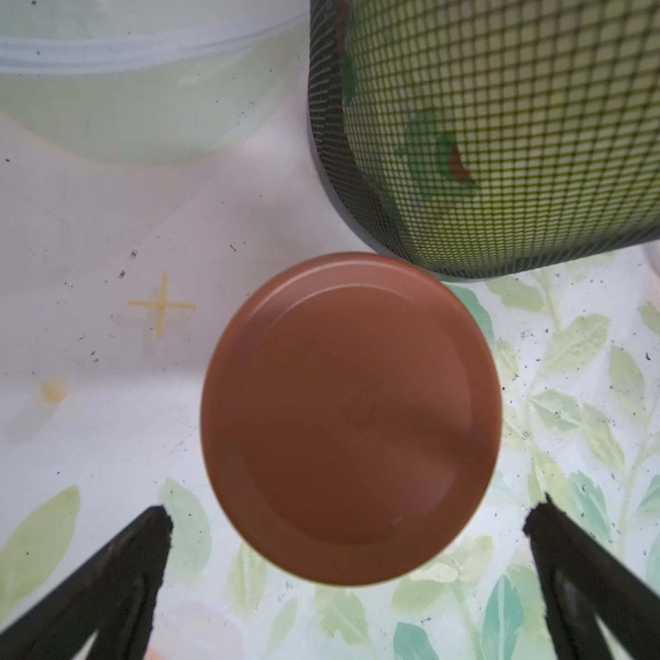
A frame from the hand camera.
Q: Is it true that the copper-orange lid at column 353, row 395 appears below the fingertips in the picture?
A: No
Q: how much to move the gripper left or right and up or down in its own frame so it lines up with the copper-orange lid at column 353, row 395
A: Left 0.1 cm; up 2.9 cm
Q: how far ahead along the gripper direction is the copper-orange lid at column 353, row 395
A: Approximately 1.4 cm
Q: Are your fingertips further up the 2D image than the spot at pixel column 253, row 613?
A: Yes
